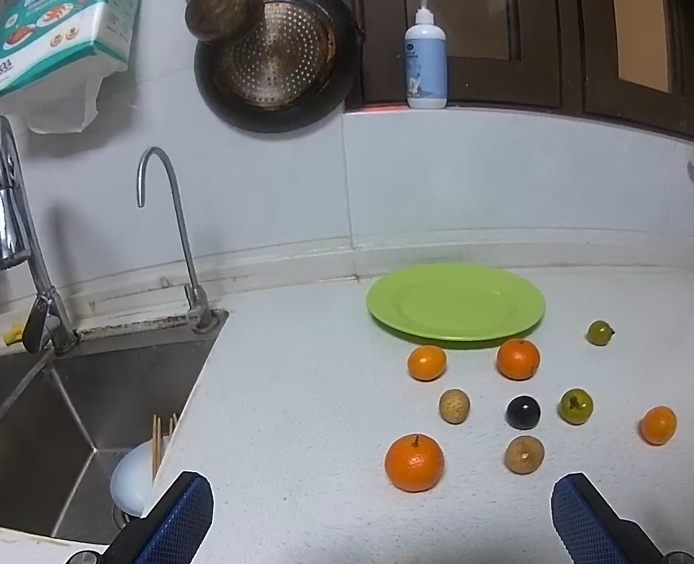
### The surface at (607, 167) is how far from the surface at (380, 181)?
37.7 cm.

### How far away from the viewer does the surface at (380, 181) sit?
58.6 cm.

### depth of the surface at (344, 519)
23.5 cm.

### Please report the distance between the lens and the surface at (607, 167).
56.5 cm.

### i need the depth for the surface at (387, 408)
33.9 cm.

